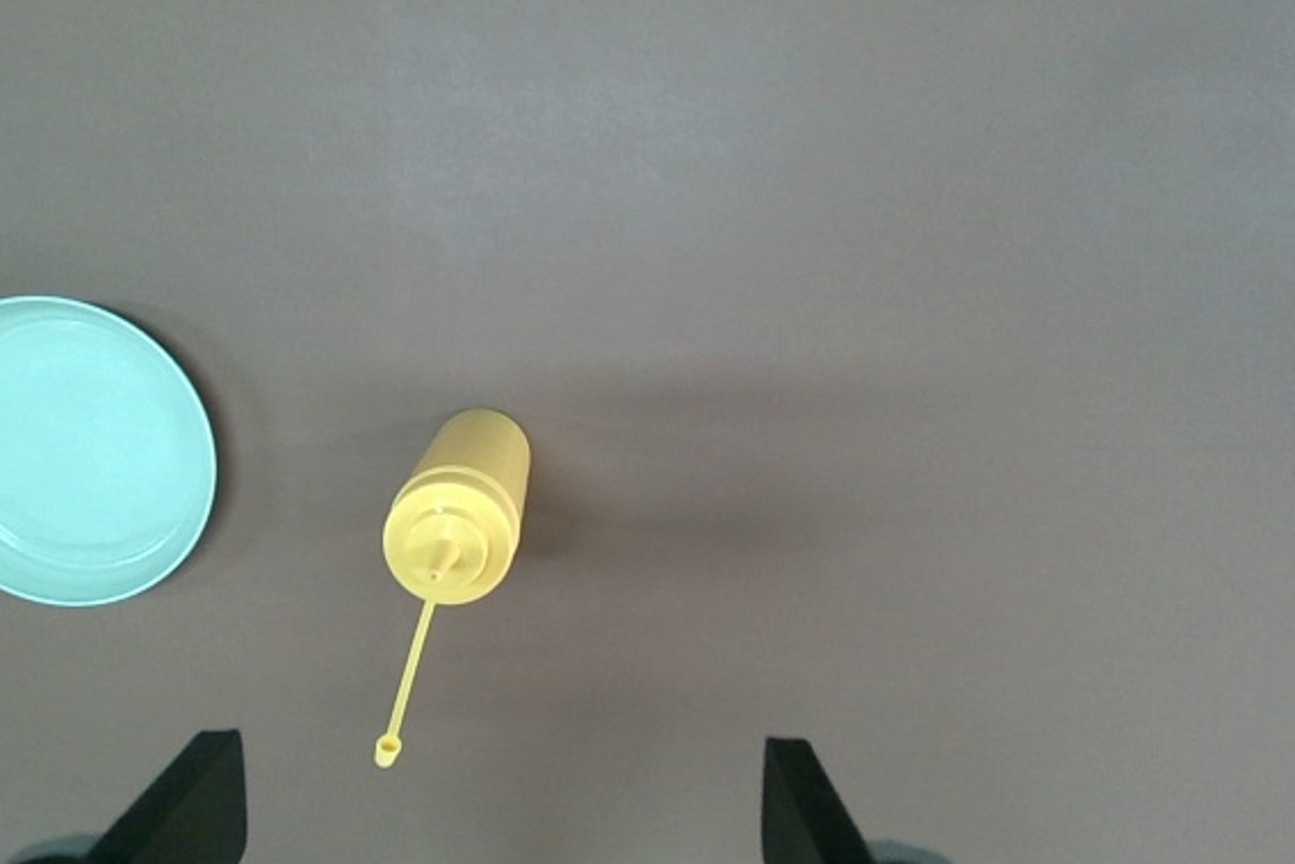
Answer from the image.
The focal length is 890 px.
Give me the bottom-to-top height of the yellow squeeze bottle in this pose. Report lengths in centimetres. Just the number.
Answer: 18.4
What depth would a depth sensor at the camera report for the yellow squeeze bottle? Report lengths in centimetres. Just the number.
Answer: 40.4
